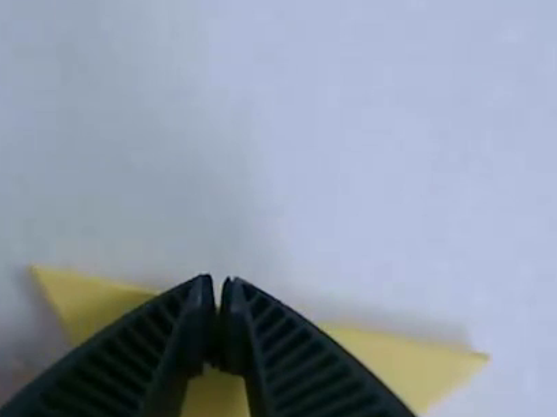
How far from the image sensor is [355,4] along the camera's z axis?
6.48 inches

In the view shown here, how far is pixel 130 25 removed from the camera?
15.3 cm

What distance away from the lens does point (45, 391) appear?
0.298 ft

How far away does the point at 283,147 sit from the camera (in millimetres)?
160

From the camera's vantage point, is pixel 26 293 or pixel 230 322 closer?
pixel 230 322

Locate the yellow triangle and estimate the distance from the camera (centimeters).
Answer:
[395, 365], 16.1 centimeters

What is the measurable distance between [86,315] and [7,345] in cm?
2.2

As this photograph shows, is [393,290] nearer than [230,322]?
No

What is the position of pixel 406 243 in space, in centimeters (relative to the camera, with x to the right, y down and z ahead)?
(3.3, 0.9, 16.5)

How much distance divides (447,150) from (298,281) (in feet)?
0.172

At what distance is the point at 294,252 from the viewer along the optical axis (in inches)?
6.30

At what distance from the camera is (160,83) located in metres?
0.154

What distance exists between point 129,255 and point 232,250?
2.6cm

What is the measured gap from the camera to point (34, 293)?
148mm

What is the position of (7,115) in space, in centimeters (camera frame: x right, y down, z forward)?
(-6.7, -2.3, 14.7)

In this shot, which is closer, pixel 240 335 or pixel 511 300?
pixel 240 335

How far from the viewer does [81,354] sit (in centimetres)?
9.9

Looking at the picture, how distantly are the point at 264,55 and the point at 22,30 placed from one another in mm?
61
